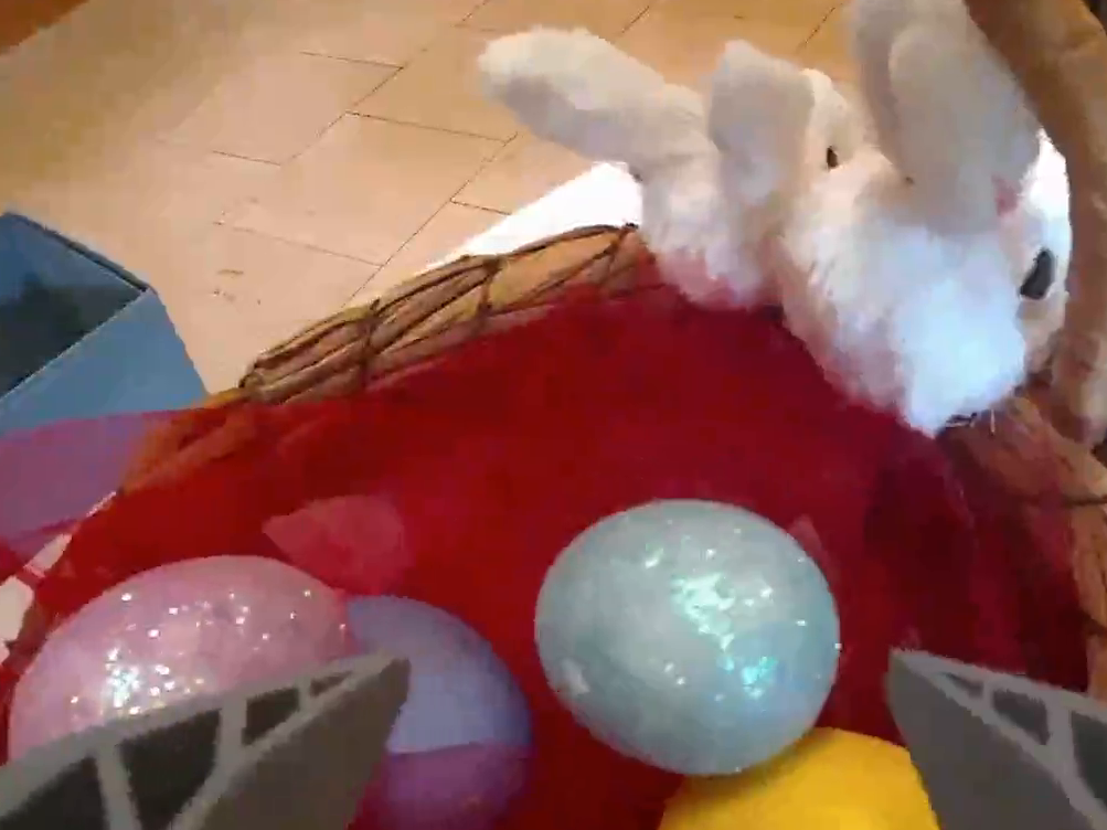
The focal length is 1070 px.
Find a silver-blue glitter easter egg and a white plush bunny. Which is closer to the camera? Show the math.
Silver-blue glitter easter egg: pixel (690, 628), depth ≈ 14.7 cm
White plush bunny: pixel (719, 157), depth ≈ 20.9 cm
Depths: 14.7 < 20.9
Closer to the camera: silver-blue glitter easter egg
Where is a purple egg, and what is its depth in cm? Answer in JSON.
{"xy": [454, 773], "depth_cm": 16.4}
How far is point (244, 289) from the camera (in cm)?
179.8
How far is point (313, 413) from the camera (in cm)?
23.5
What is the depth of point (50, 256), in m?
1.418
